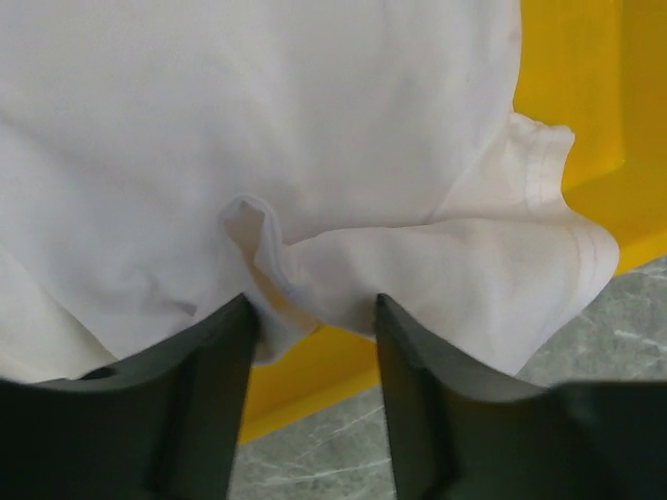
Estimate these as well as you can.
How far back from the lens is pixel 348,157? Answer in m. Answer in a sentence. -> In this image, the depth of pixel 348,157 is roughly 0.18 m.
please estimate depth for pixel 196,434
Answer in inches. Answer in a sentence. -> In camera coordinates, pixel 196,434 has a depth of 3 in.
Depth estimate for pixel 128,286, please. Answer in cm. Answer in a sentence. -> Along the camera's viewing axis, pixel 128,286 is 17 cm out.
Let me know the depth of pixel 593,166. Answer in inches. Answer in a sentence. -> The z-distance from the camera to pixel 593,166 is 8 in.
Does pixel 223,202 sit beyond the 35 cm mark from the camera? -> No
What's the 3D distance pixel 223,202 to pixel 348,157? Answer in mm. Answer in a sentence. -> Measured in 3D, the distance from pixel 223,202 to pixel 348,157 is 56 mm.
